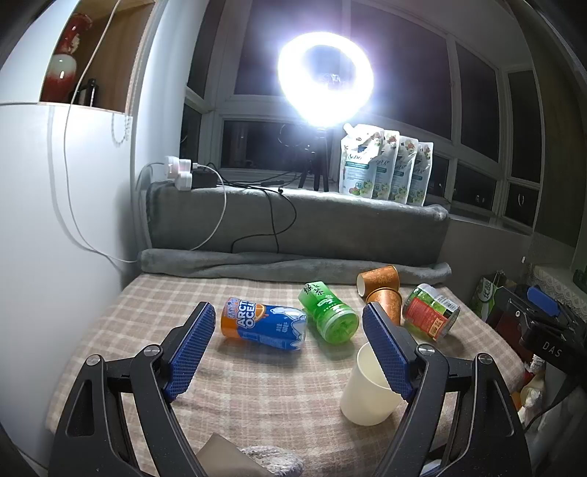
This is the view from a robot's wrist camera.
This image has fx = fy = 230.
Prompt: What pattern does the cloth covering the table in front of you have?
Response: A checked pattern

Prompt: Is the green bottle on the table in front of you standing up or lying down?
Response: The green bottle is lying on its side.

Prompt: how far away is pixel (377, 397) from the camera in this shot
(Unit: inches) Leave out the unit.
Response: 6.8

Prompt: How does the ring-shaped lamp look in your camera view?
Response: Very bright and overexposed

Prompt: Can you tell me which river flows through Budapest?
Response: The Danube flows through Budapest.

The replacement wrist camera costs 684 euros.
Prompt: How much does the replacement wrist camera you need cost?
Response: 684 euros

